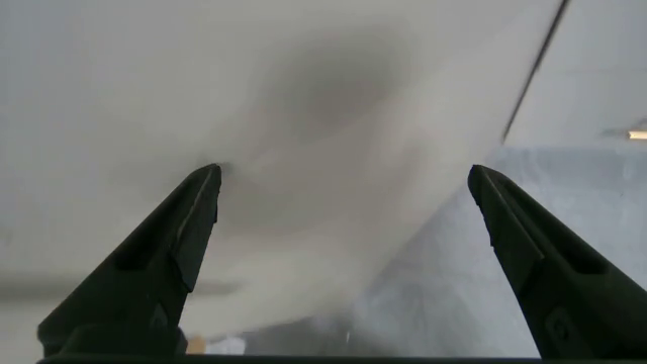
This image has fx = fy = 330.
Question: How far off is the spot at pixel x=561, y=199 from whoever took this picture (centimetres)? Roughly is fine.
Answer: Roughly 61 cm

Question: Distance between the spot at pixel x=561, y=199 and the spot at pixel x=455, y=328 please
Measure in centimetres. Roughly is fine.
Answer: Roughly 31 cm

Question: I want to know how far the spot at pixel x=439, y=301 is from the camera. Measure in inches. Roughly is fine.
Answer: Roughly 25 in

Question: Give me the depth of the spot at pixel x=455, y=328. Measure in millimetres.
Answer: Roughly 601 mm

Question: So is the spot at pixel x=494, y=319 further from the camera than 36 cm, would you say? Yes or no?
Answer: Yes

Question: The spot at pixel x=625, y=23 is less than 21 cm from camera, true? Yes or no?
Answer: No

